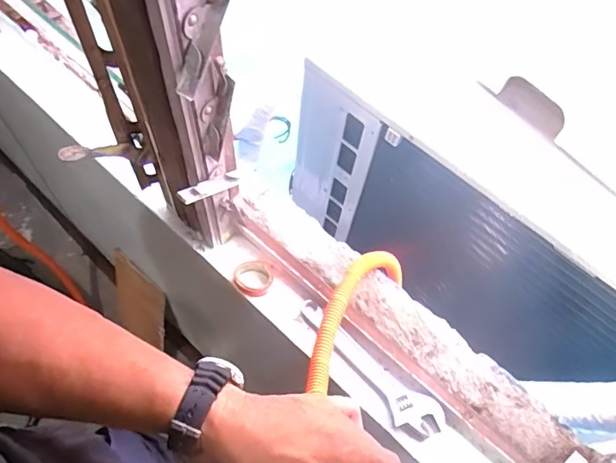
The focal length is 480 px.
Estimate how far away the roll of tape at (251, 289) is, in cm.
58.5
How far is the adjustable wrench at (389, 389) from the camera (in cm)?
53.9
